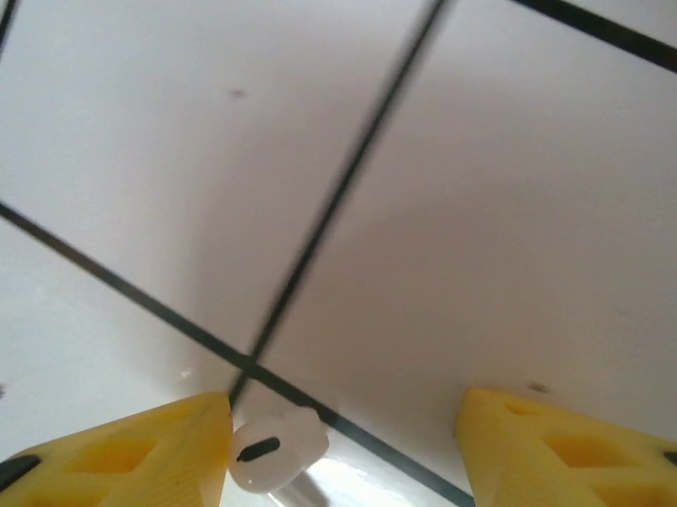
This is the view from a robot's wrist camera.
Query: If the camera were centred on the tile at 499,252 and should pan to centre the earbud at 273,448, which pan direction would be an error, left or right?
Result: right
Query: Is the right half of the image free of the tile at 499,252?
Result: no
